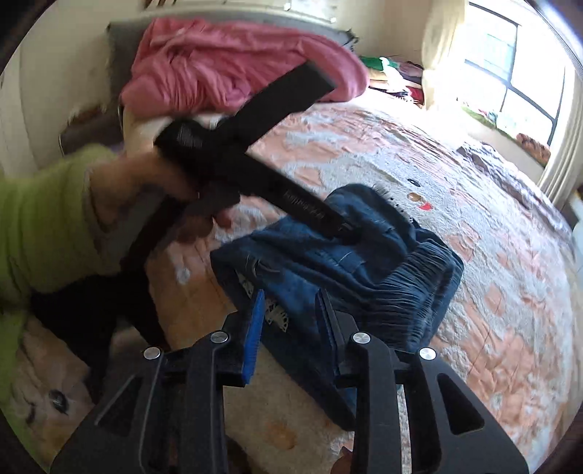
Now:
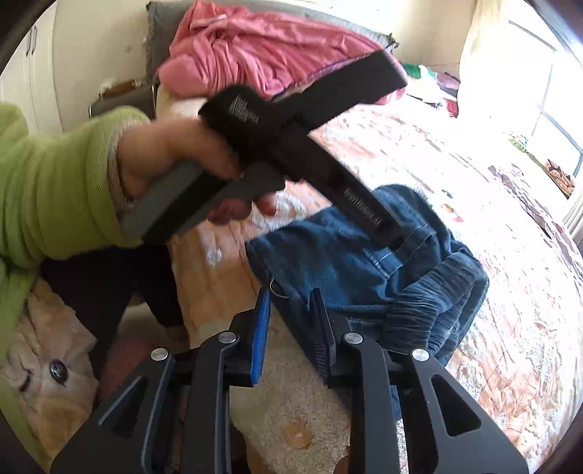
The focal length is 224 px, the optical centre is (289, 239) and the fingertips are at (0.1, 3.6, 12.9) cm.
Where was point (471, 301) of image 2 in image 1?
[441, 288]
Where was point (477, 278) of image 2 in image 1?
[448, 264]
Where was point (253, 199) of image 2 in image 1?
[213, 216]
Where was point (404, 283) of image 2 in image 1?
[377, 278]
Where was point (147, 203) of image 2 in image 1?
[121, 230]
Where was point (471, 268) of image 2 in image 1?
[441, 256]
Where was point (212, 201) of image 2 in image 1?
[177, 223]
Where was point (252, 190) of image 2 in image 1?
[209, 208]
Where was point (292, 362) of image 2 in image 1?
[268, 365]
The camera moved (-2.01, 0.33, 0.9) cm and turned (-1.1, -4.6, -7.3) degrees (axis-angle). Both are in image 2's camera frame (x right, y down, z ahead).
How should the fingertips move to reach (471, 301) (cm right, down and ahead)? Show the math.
In image 1: (441, 288)
Lens distortion: too large to triangulate
Depth ≈ 14.5 cm
Right of the camera ≈ 16.2 cm
Down from the camera ≈ 5.5 cm
From the fingertips = (right, down, depth) − fingertips = (16.2, 5.5, 14.5) − (0.1, 3.6, 12.9) = (16.1, 1.9, 1.6) cm
If I closed now, would that point be between the fingertips? no
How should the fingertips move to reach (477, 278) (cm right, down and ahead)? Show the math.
In image 1: (448, 264)
Lens distortion: too large to triangulate
Depth ≈ 12.9 cm
Right of the camera ≈ 14.9 cm
Down from the camera ≈ 3.1 cm
From the fingertips = (right, down, depth) − fingertips = (14.9, 3.1, 12.9) − (0.1, 3.6, 12.9) = (14.8, -0.5, 0.0) cm
If I closed now, would that point be between the fingertips? no
